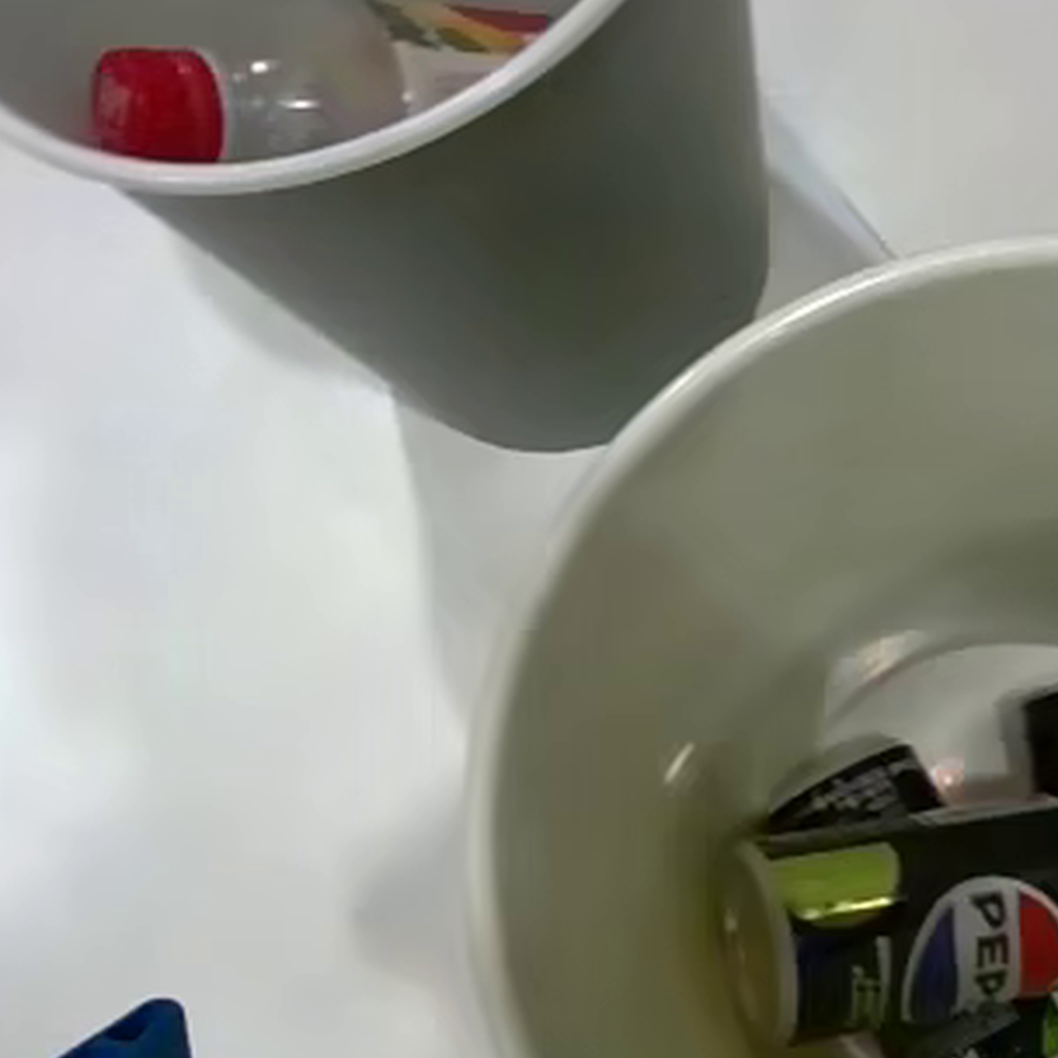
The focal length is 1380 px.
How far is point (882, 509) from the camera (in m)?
0.349
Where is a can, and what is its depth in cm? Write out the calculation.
Location: (948, 913)
Edges: (928, 815), (955, 1018)
Apparent size = sqrt((955 - 928)^2 + (1018 - 815)^2) = 205 px
Physical size ≈ 5.2 cm
Distance = focal length * physical size / apparent size = 1380 * 5.2 / 205 = 35.0 cm
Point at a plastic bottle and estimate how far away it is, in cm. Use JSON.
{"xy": [314, 67], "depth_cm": 41.7}
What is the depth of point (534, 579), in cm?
25.3
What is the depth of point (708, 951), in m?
0.350
